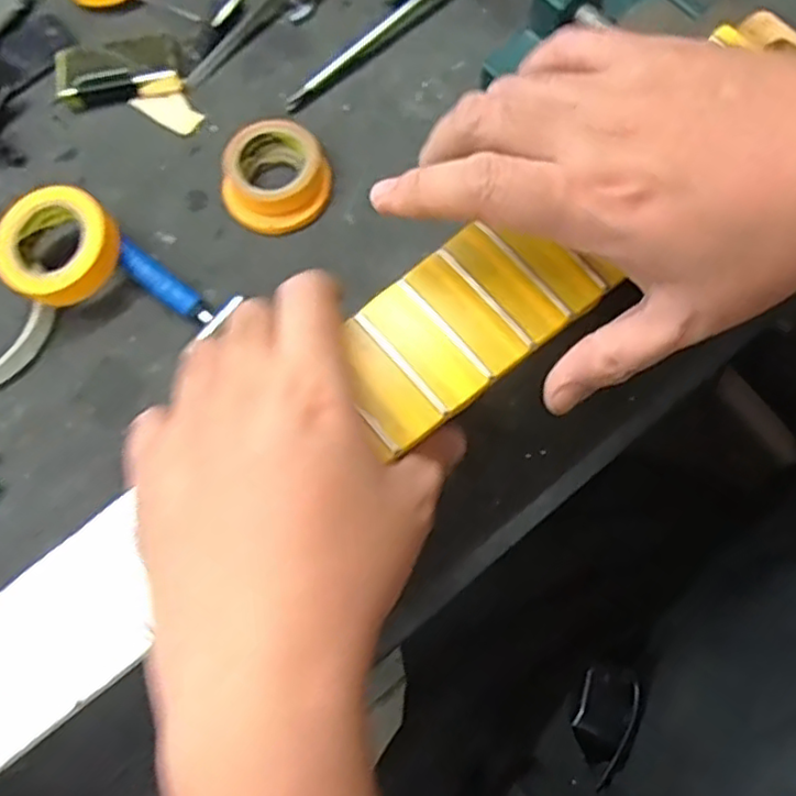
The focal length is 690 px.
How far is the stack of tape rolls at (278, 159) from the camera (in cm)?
38.6
